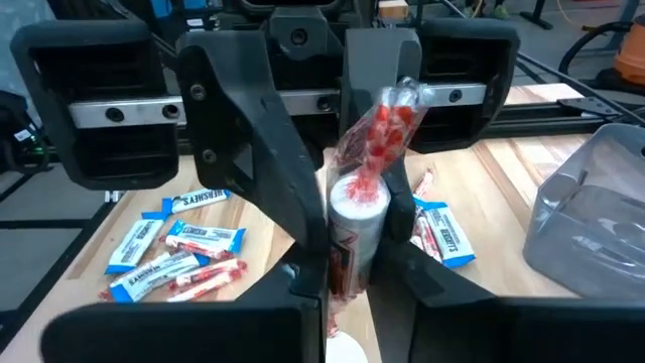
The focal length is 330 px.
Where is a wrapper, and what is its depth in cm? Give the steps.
Pixel: (375, 141)
Opposite edges: (328, 187), (386, 208)
Size in the image = sqrt((386 - 328)^2 + (208 - 187)^2) = 62 px
Real size ≈ 1.5 cm
Distance = focal length * real size / size in the image = 330 * 1.5 / 62 = 8.0 cm
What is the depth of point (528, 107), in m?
0.53
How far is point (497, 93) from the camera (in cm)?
14.5
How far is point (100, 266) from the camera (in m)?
0.36
